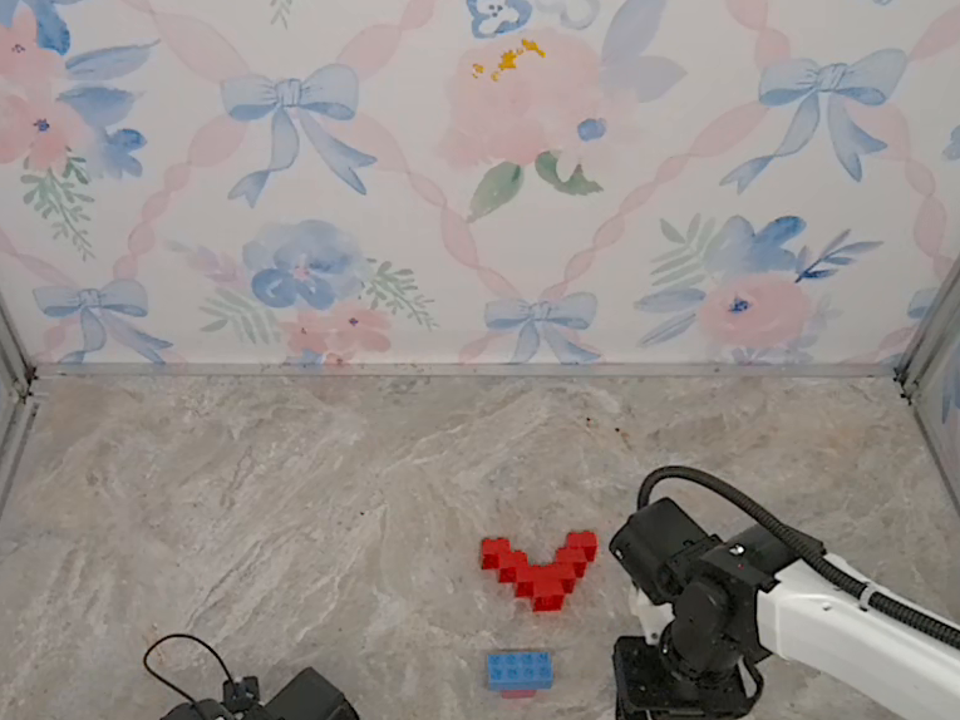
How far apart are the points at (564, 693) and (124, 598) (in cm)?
48.0
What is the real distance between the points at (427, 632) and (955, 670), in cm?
56.3
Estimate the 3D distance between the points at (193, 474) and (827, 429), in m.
0.789
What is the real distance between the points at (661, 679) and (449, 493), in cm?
41.3
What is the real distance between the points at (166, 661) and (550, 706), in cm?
39.7
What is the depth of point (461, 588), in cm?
103.0
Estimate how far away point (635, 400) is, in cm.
120.5
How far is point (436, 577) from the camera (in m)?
1.036
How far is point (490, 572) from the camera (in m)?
1.035
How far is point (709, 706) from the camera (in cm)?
76.1
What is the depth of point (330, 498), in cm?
110.2
